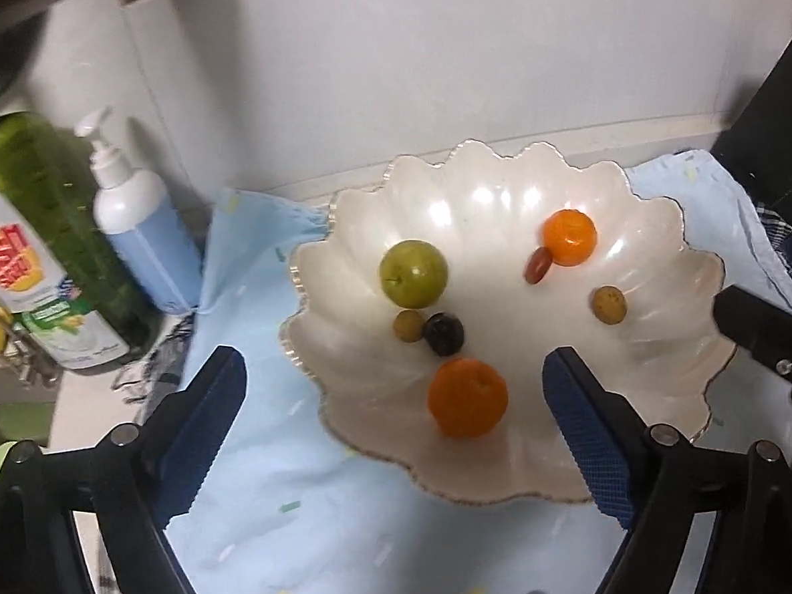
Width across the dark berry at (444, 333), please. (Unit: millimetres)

around 29 mm

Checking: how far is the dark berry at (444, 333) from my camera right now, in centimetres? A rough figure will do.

around 25 cm

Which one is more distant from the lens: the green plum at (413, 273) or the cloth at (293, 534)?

the green plum

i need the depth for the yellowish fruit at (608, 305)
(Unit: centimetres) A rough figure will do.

around 25 cm

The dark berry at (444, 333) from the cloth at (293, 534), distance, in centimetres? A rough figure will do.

around 16 cm

